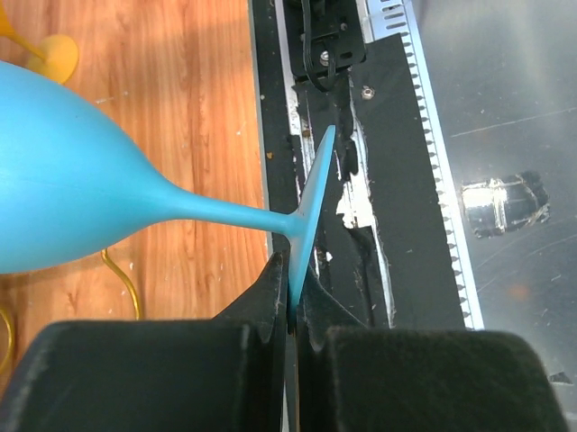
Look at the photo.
Judging by eye, the surface at (42, 52) is 412 mm from the camera.
The surface at (74, 180) and the surface at (327, 79) sit about 267 mm from each other.
The picture puts the surface at (471, 319) at a depth of 261 mm.
As the crow flies, the surface at (416, 196) to the surface at (42, 52) is 454 mm.
The surface at (471, 319) lies at a distance from the surface at (358, 230) of about 107 mm.
The surface at (358, 230) has a depth from the camera of 294 mm.
Measured from the camera, the surface at (327, 79) is 325 mm away.
